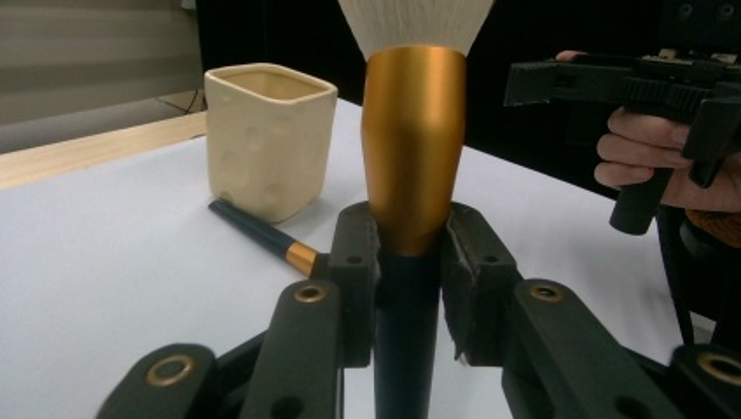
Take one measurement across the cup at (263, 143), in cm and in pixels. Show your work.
Physical size ≈ 9.6 cm
Opposite edges: (207, 143), (329, 143)
Apparent size = 329 − 207 = 122 px
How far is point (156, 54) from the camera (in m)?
1.401
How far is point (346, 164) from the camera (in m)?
0.437
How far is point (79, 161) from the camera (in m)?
0.363
